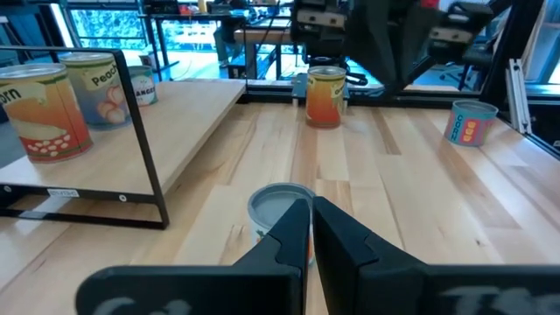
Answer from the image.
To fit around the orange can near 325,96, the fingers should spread 66 millimeters.
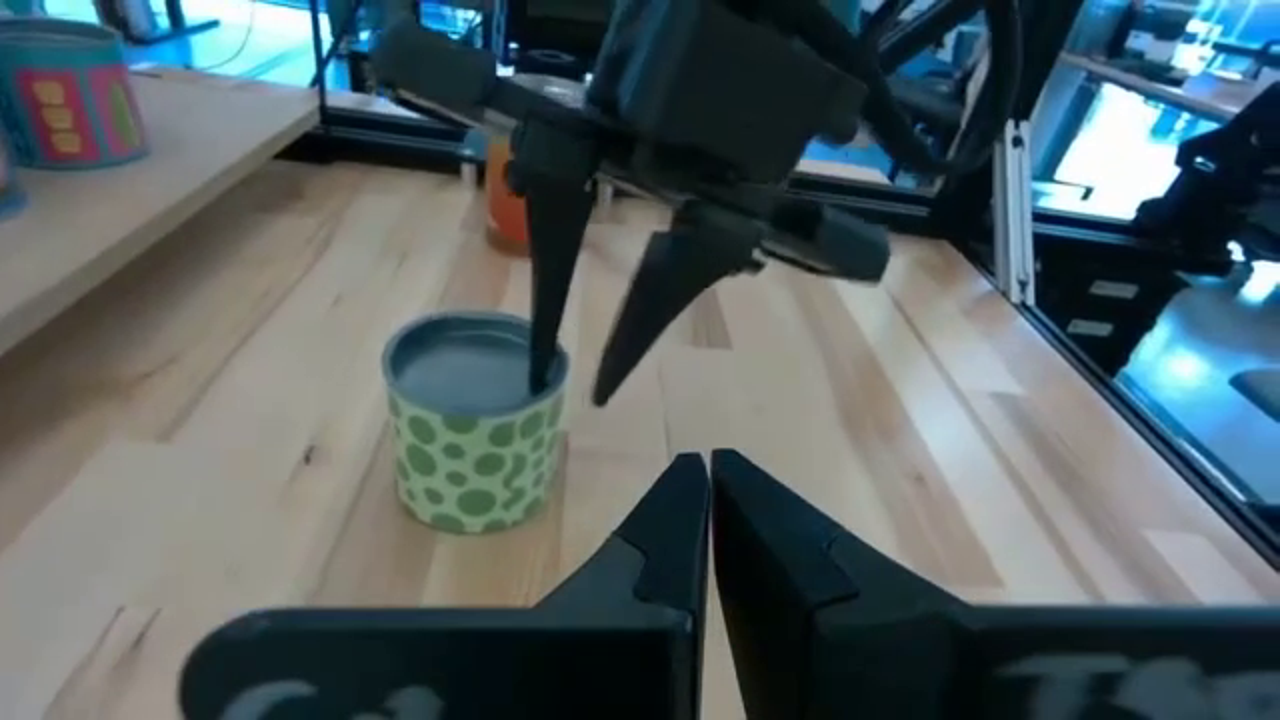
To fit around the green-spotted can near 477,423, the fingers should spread 59 millimeters.
